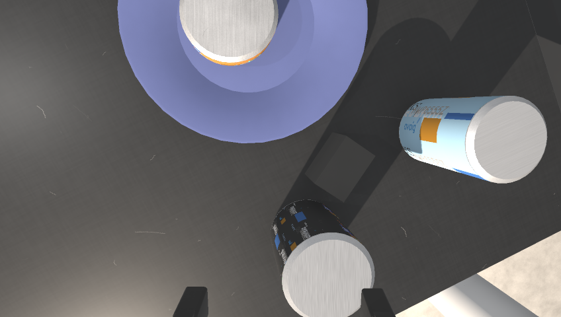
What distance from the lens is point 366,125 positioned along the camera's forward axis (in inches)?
15.11

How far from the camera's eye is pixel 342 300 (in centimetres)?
28.7

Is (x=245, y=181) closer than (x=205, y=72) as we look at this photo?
No

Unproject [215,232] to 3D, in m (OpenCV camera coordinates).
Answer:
(-0.067, 0.077, 0.381)

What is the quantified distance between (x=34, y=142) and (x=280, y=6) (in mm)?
267

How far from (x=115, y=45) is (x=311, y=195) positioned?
24.0 cm

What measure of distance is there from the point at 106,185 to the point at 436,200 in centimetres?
34.6

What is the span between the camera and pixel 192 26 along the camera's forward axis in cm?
31.4

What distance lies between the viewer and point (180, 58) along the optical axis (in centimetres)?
34.7

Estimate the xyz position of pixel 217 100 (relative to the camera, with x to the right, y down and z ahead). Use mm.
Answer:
(-61, -56, 354)

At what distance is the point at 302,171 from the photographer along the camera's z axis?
0.383 metres

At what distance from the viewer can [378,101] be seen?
0.382m

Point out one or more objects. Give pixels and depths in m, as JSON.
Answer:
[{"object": "plate", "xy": [256, 87], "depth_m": 0.361}, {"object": "can", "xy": [319, 261], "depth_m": 0.281}, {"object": "block", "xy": [339, 166], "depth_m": 0.334}]

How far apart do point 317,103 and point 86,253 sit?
0.273 meters

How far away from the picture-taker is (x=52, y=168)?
13.92 inches

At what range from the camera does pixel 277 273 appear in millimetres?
395
